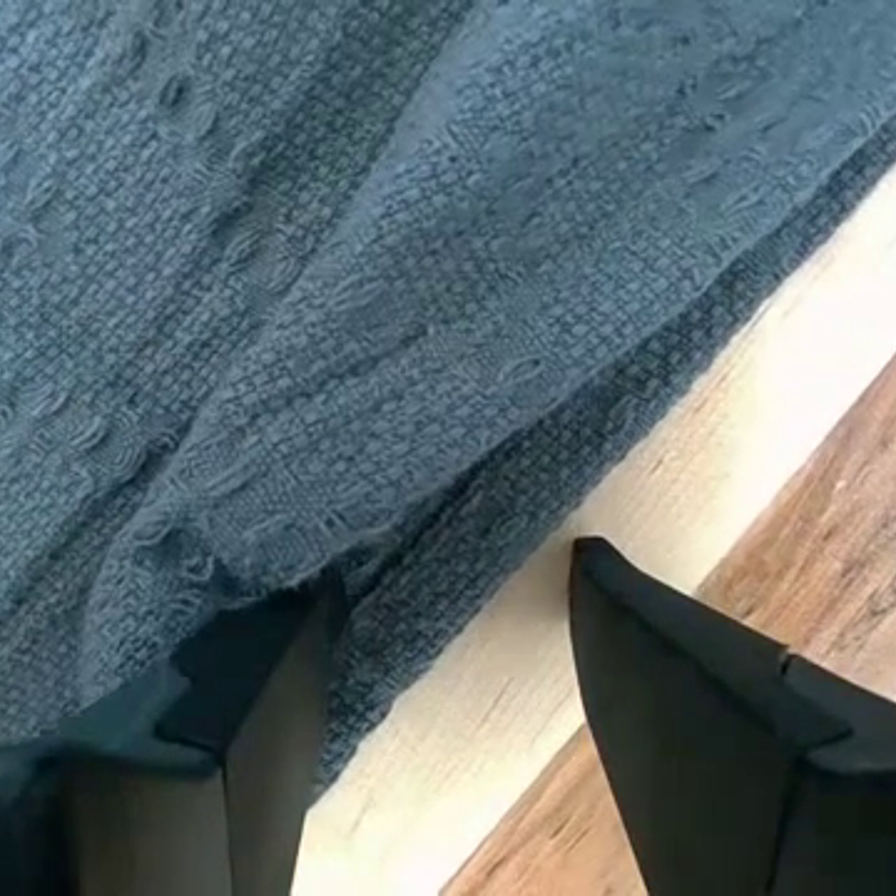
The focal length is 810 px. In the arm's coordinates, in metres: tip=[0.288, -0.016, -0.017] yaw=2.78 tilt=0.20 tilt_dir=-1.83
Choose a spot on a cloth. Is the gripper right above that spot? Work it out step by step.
Cloth: pixel (125, 309)
Spot straight below the gripper: (458, 597)
Offset right in the picture ≈ -0.041 m
Offset up in the picture ≈ 0.039 m
Picture right, in the arm's axes = (cos(yaw), sin(yaw)) = (cos(2.78), sin(2.78)) = (-0.935, 0.354)
Picture up, in the arm's axes = (-sin(yaw), cos(yaw)) = (-0.354, -0.935)
Move = offset right * picture right + offset up * picture up = -0.041 * (-0.935, 0.354) + 0.039 * (-0.354, -0.935) = (0.025, -0.051) m
Goal = tip + move = (0.288, -0.016) + (0.025, -0.051) = (0.313, -0.067) m
Distance to move = sqrt(0.025^2 + (-0.051)^2) = 0.057 m
Lined up (within 0.02 m)? 0.057 >= 0.02, so no
